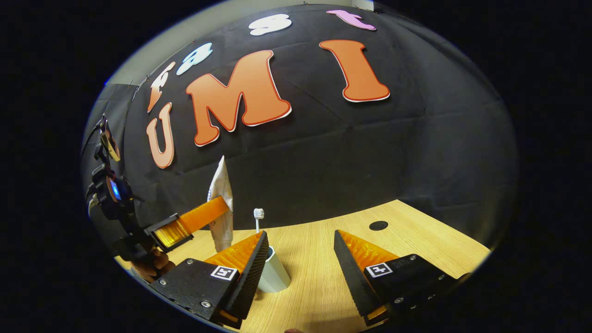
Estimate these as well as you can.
[request] does the spot at pixel 400,169 exceed 0.3 m in distance from the camera
[reply] yes
[request] does the spot at pixel 274,153 exceed 0.8 m in distance from the camera
[reply] no
[request] does the spot at pixel 245,75 exceed 0.2 m in distance from the camera
[reply] yes
[request] does the spot at pixel 354,156 exceed 1 m in distance from the camera
[reply] no
